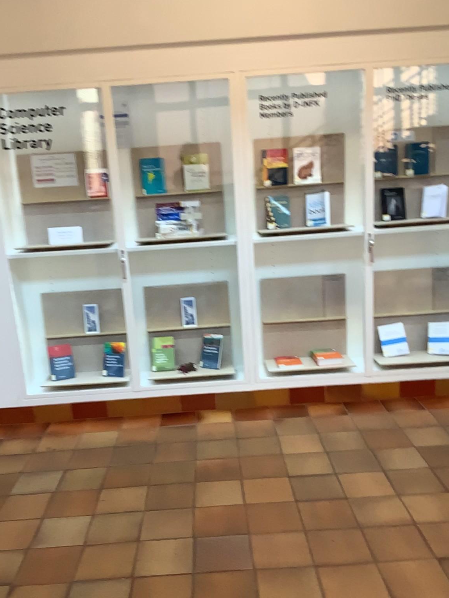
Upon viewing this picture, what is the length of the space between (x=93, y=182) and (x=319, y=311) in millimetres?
1823

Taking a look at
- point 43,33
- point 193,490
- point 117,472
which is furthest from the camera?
point 43,33

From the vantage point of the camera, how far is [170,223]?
4122mm

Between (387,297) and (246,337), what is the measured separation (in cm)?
110

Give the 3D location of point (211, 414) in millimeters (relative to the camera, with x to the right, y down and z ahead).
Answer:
(-89, 773, 4150)

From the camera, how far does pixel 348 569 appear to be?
2469 mm

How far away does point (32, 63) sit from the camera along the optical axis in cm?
373

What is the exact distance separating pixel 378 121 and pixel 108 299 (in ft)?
7.31

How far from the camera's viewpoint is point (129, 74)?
3.76 m

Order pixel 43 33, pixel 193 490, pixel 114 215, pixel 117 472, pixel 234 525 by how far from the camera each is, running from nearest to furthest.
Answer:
1. pixel 234 525
2. pixel 193 490
3. pixel 117 472
4. pixel 43 33
5. pixel 114 215

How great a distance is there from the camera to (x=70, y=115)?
13.8ft

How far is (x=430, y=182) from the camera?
4284 millimetres

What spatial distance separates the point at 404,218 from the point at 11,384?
9.54 feet

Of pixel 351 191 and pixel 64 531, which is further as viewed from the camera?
pixel 351 191

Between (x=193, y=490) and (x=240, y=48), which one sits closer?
(x=193, y=490)

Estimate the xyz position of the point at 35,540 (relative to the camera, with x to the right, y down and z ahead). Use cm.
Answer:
(-86, 110, 278)

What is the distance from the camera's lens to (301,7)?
3711 millimetres

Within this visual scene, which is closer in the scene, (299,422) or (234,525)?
(234,525)

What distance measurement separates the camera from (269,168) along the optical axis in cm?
427

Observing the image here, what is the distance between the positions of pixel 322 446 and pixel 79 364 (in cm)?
188

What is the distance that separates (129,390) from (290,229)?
1.58 meters

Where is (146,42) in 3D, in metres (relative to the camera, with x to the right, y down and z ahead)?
(-0.46, -1.51, 3.71)

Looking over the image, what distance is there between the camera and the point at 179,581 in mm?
2446
